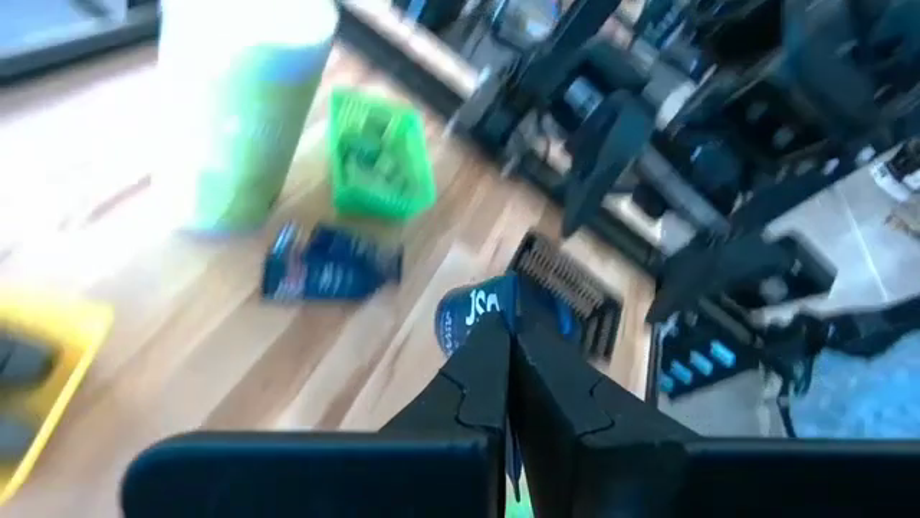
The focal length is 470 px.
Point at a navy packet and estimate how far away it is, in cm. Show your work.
Position in the image: (331, 265)
Opposite edges: (265, 261), (400, 264)
Apparent size = √((400 - 265)² + (264 - 261)²) = 135 px
Actual size ≈ 14.0 cm
Distance = focal length · actual size / apparent size = 470 · 14.0 / 135 = 48.7 cm
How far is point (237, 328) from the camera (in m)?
0.395
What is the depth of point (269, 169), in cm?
38.7
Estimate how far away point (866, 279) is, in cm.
357.9
